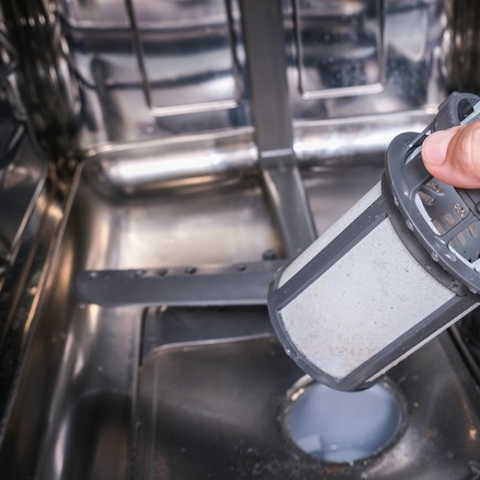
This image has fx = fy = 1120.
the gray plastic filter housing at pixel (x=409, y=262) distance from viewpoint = 17.2 inches
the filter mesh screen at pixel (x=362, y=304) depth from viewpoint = 17.9 inches
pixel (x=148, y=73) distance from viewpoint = 27.4 inches
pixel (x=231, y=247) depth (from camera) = 27.2 inches
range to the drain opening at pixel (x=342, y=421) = 23.7 inches
